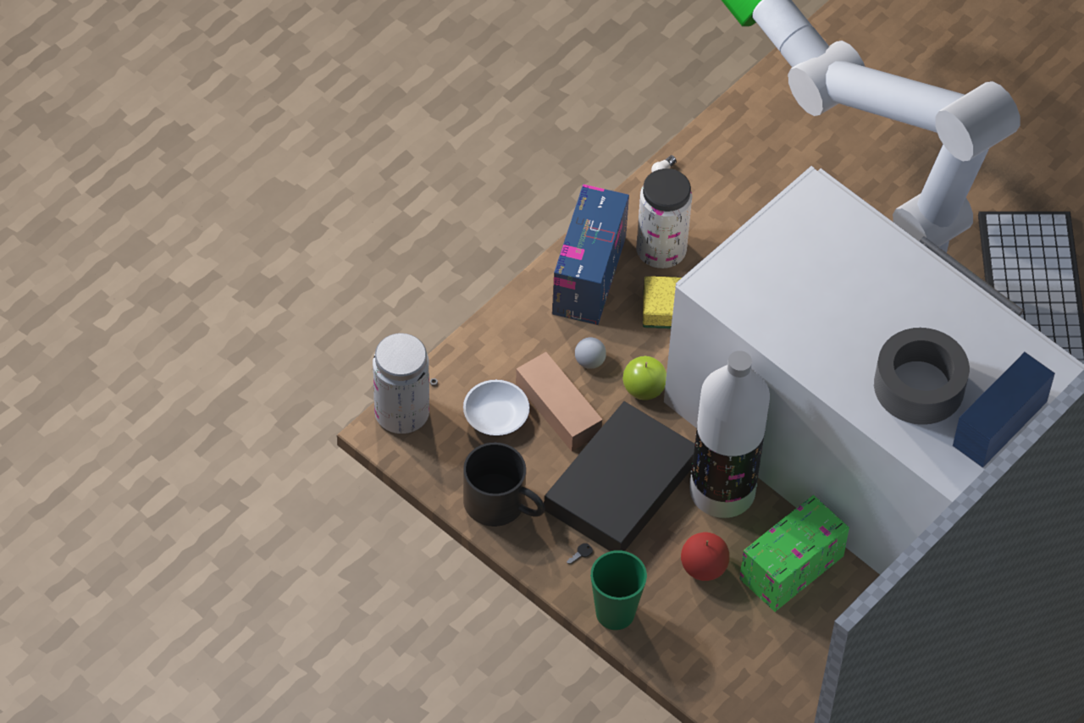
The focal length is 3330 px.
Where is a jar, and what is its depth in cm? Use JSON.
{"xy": [664, 218], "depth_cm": 453.7}
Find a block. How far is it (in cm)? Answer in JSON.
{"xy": [558, 401], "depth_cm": 447.0}
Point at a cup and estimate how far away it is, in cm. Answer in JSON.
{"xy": [617, 587], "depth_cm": 432.8}
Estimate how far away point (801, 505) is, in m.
4.344
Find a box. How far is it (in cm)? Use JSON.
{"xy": [621, 478], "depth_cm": 440.4}
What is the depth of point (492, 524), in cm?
439.8
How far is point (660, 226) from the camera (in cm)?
455.3
